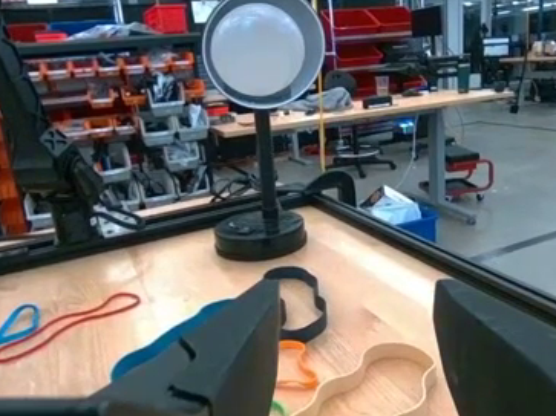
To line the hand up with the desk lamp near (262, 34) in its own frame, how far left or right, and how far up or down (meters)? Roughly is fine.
left: 0.06 m, then up: 0.05 m
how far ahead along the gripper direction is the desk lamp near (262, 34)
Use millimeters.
425 mm
